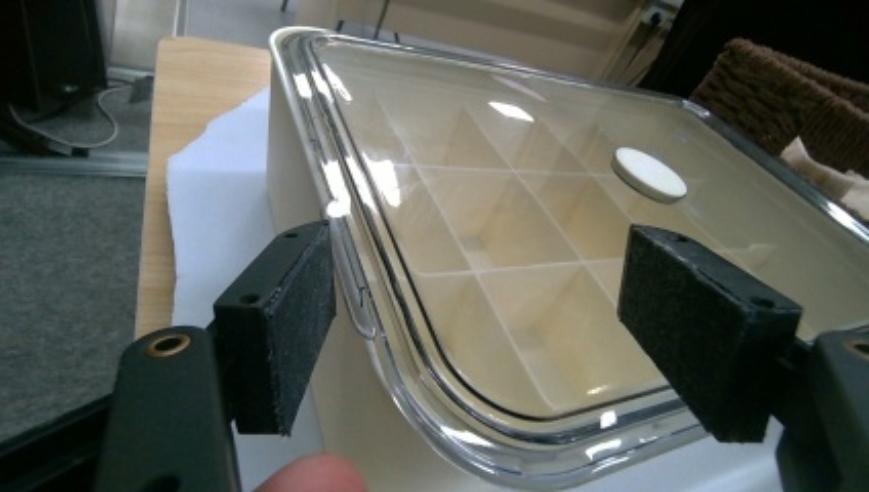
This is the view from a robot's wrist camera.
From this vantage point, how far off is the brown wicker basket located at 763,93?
~338mm
